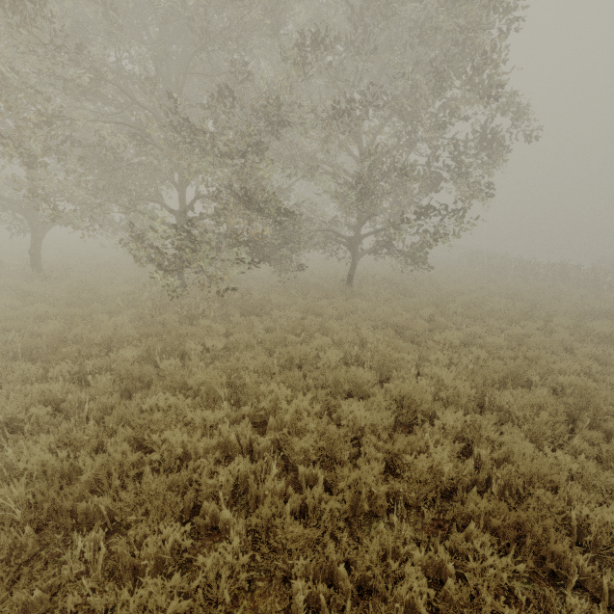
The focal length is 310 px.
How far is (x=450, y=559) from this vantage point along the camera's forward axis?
9.89 ft

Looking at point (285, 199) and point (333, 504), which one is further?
point (285, 199)

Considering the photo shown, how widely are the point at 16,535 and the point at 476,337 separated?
1031 cm

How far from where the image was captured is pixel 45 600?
2558mm

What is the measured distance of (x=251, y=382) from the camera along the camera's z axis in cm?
589

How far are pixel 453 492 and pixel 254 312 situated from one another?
752 centimetres

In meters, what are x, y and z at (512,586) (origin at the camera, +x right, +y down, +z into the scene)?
(2.00, 2.72, 3.01)

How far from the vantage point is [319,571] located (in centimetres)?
285

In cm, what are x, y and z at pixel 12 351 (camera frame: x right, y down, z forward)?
(-600, 90, 626)

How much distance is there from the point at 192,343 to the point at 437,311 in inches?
348

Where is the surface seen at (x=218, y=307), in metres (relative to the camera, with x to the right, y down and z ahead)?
(-3.15, 0.00, 10.95)

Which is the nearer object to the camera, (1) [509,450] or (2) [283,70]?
(1) [509,450]

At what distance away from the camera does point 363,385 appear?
592 cm

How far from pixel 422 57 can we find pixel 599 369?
12520 mm

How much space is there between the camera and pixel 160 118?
10.6m

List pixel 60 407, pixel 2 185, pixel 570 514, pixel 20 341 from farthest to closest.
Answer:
pixel 2 185 > pixel 20 341 > pixel 60 407 > pixel 570 514

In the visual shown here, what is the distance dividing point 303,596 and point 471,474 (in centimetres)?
270

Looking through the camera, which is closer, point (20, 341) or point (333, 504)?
point (333, 504)

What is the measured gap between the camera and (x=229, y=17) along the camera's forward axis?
8.17m

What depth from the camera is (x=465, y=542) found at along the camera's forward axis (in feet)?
10.2

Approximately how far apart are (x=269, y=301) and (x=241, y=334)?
16.2ft

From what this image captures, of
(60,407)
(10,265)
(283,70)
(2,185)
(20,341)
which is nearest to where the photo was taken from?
(60,407)

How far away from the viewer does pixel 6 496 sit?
2.97 meters
